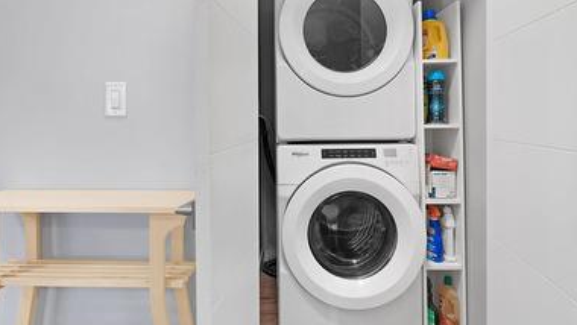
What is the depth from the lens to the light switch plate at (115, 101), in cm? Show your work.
Edge pixels: (115, 81), (115, 117)
Actual size parallel to the image plane ~ 10.7 cm
Size in pixels = 117 - 81 = 36 px
Focal length ~ 480 px
Depth = focal length * actual size / size in pixels = 480 * 10.7 / 36 = 142.7 cm
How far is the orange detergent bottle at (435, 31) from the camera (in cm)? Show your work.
Edge pixels: (433, 9), (435, 59)
Actual size parallel to the image plane ~ 21.2 cm
Size in pixels = sqrt((435 - 433)**2 + (59 - 9)**2) = 50 px
Depth = focal length * actual size / size in pixels = 480 * 21.2 / 50 = 203.5 cm
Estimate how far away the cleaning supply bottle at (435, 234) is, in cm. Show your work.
Edge pixels: (435, 205), (435, 263)
Actual size parallel to the image plane ~ 23.7 cm
Size in pixels = 263 - 205 = 58 px
Depth = focal length * actual size / size in pixels = 480 * 23.7 / 58 = 196.1 cm
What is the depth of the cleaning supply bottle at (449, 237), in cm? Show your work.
Edge pixels: (448, 205), (450, 262)
Actual size parallel to the image plane ~ 23.5 cm
Size in pixels = sqrt((450 - 448)**2 + (262 - 205)**2) = 57 px
Depth = focal length * actual size / size in pixels = 480 * 23.5 / 57 = 197.9 cm
